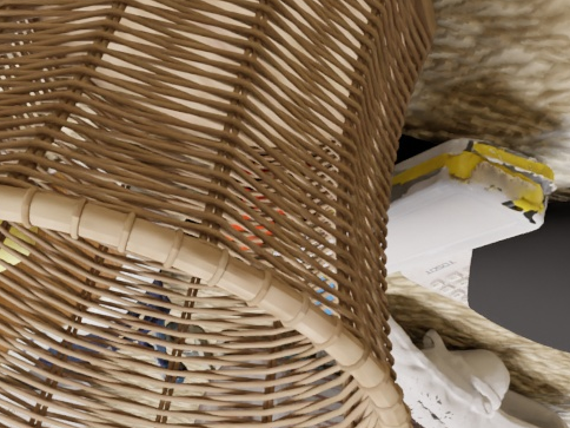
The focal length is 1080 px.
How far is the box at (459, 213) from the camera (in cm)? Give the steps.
Edges: (386, 228), (553, 172)
Physical size ≈ 9.5 cm
Size in pixels = √((553 - 386)² + (228 - 172)²) = 176 px
Distance = focal length · physical size / size in pixels = 1080 · 9.5 / 176 = 58.3 cm
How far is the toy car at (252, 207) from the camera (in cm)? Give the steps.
Edges: (262, 163), (262, 260)
Physical size ≈ 5.6 cm
Size in pixels = 260 - 163 = 97 px
Distance = focal length · physical size / size in pixels = 1080 · 5.6 / 97 = 62.4 cm
